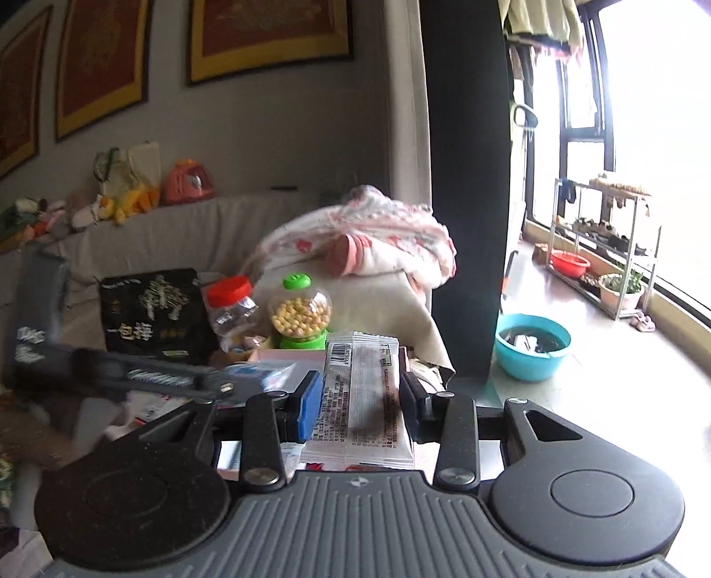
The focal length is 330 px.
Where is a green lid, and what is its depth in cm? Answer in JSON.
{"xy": [294, 282], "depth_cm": 42.1}
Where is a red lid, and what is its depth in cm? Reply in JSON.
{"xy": [223, 294], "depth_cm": 41.1}
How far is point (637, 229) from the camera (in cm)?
138.9
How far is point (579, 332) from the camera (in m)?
1.533
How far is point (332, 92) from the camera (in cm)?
108.2
